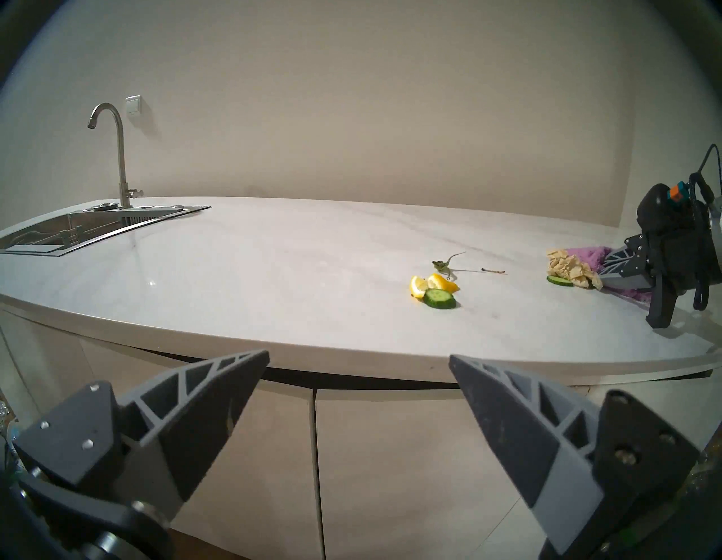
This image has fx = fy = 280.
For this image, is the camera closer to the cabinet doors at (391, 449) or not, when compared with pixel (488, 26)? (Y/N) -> Y
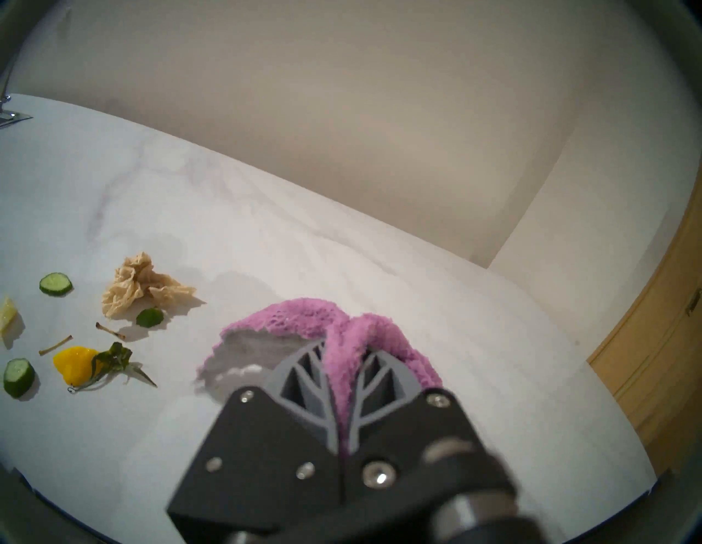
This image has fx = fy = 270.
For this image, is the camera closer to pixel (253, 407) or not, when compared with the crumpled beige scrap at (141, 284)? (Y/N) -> Y
